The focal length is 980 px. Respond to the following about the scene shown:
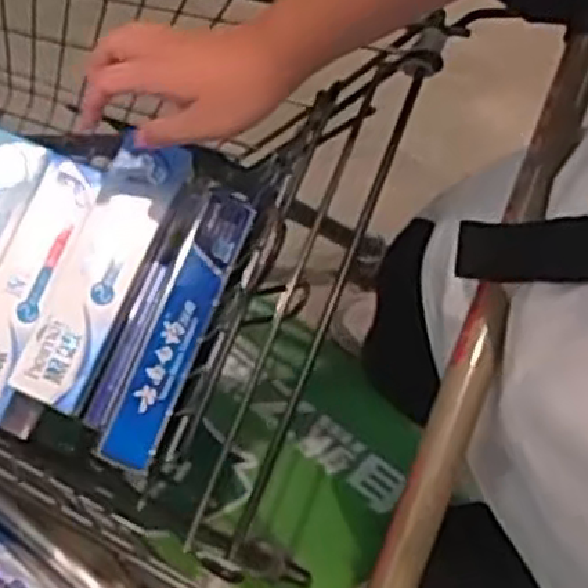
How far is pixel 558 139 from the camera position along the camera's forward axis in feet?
2.036

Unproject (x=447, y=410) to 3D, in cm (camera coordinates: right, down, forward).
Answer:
(8.7, 6.7, 58.6)

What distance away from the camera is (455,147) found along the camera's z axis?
58.95 inches

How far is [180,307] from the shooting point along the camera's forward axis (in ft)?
2.389

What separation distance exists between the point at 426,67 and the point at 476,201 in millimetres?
113

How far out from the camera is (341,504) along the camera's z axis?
1405 millimetres

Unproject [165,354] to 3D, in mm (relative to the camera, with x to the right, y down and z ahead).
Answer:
(-96, 45, 719)

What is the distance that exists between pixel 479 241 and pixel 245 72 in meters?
0.179

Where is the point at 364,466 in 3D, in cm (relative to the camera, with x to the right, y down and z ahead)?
(9.6, 24.4, 142.3)

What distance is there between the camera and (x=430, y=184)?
1.515m

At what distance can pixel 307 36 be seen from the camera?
0.589 metres

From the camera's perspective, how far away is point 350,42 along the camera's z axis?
1.944 ft

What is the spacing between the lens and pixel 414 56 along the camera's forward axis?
2.211 ft

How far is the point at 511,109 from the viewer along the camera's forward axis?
1480 millimetres
